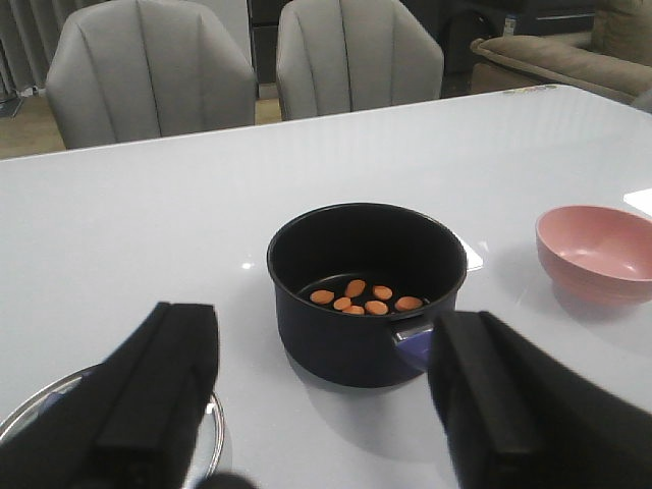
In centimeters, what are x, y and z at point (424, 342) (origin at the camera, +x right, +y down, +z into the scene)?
(6.6, 8.2, 34.1)

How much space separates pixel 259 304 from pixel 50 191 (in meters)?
0.400

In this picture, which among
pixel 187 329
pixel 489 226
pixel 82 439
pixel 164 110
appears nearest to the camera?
pixel 82 439

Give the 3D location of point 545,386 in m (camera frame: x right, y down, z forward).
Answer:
(0.035, 0.026, 0.080)

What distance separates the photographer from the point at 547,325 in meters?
0.462

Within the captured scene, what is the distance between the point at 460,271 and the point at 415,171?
366 mm

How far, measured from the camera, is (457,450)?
92 mm

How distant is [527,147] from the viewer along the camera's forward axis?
2.692 feet

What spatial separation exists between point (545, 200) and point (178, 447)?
2.189 feet

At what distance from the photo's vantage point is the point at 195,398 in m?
0.095

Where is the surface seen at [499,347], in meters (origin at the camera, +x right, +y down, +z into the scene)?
(0.033, 0.024, 0.096)

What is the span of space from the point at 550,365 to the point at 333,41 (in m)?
1.341

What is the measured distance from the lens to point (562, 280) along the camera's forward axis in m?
0.458

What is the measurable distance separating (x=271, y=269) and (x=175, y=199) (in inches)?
12.91

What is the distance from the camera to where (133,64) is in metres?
1.206

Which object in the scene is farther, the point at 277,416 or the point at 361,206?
the point at 361,206

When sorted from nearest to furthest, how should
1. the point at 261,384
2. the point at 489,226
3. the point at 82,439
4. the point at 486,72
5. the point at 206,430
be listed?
the point at 82,439, the point at 206,430, the point at 261,384, the point at 489,226, the point at 486,72

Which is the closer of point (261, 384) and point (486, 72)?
point (261, 384)

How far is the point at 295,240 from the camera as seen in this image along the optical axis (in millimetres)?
479

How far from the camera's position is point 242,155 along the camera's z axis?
801 millimetres

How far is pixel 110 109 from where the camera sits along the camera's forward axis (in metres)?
1.190

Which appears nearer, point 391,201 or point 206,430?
point 206,430

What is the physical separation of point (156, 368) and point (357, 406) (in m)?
0.330
